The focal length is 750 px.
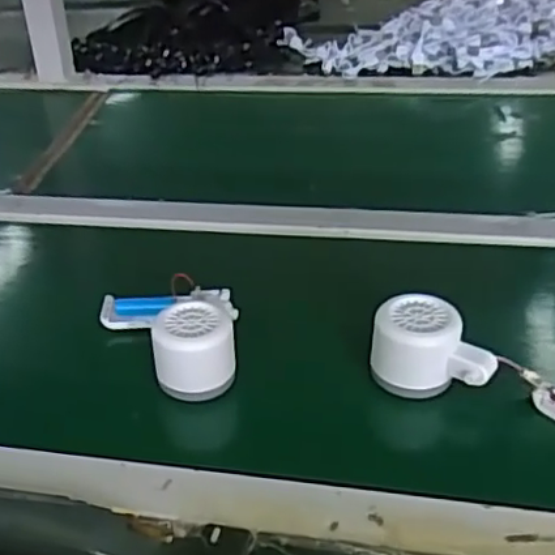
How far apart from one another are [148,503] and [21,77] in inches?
31.74

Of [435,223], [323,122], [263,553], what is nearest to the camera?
[263,553]

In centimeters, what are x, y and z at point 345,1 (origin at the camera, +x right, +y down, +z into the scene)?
(10.4, -43.4, 126.6)

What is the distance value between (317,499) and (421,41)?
731mm

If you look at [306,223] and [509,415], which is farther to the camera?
[306,223]

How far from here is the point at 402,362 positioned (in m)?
0.533

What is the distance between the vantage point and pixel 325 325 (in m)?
0.657

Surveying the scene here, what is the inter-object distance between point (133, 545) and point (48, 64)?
78.1cm

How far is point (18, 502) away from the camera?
449 millimetres

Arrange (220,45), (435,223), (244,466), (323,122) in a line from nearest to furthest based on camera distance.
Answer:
1. (244,466)
2. (435,223)
3. (323,122)
4. (220,45)

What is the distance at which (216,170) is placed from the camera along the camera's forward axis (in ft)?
3.266

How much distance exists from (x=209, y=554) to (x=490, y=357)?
23.1 cm

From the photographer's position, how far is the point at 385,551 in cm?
43.0

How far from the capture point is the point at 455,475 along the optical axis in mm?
555

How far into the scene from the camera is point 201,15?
1181mm

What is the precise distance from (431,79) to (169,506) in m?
0.727

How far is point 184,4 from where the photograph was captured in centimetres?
120.7

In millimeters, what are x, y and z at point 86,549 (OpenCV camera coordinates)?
(-113, 162, 429)

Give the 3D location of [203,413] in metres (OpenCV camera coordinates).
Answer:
(-0.055, 0.101, 0.553)

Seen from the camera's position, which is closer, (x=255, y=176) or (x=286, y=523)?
(x=286, y=523)

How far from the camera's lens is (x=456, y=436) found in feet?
1.807

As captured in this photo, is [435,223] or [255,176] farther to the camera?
[255,176]

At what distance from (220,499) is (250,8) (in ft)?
3.030
